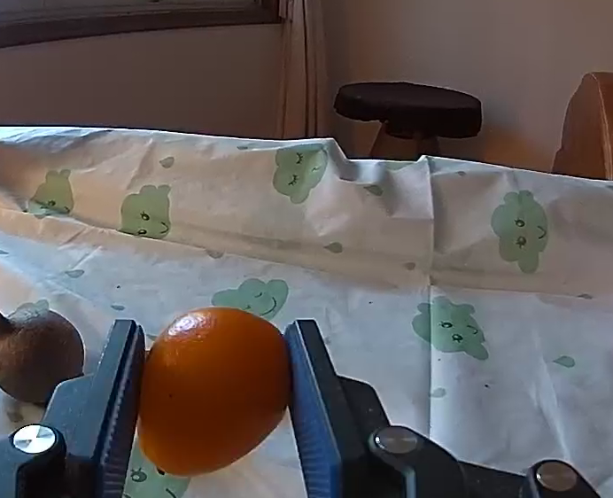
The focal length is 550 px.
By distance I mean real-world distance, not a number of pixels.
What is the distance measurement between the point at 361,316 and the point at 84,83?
56.58 inches

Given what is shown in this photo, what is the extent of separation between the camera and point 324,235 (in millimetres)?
390

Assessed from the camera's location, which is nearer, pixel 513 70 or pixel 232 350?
pixel 232 350

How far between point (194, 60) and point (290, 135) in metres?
0.663

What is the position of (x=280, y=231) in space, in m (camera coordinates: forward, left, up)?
(0.396, 0.019, 0.012)

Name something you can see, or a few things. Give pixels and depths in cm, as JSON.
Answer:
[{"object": "table", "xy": [528, 403], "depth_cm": 25.9}]

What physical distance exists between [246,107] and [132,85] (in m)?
0.662

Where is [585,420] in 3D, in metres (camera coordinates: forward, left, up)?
(0.247, -0.147, -0.090)

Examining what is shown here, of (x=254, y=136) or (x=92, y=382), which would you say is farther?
(x=254, y=136)

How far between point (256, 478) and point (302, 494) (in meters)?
0.021

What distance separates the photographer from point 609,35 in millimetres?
1958

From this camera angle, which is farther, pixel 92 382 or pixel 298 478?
pixel 298 478

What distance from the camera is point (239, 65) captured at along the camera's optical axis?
2.125 meters

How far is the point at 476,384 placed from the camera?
0.272 metres

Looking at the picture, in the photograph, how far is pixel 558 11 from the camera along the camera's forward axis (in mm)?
2025

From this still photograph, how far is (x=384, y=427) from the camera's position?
0.280ft

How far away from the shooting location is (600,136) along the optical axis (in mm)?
1170

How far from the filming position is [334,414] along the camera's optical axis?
90 mm
